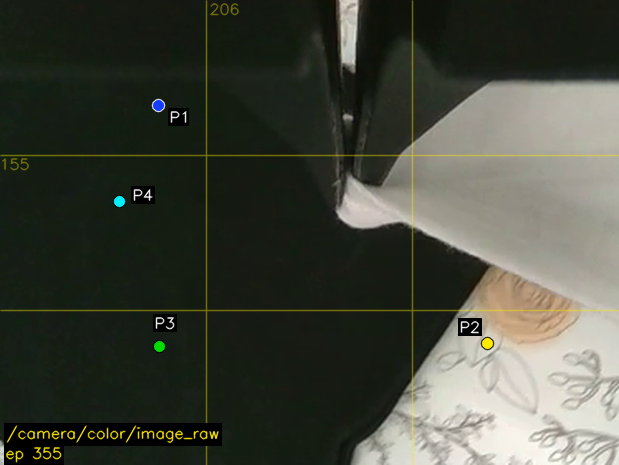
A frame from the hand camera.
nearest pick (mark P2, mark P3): Mark P2.
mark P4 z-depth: 29.7cm.
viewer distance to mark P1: 29.3cm.
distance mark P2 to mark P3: 13.8cm.
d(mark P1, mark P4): 4.6cm.
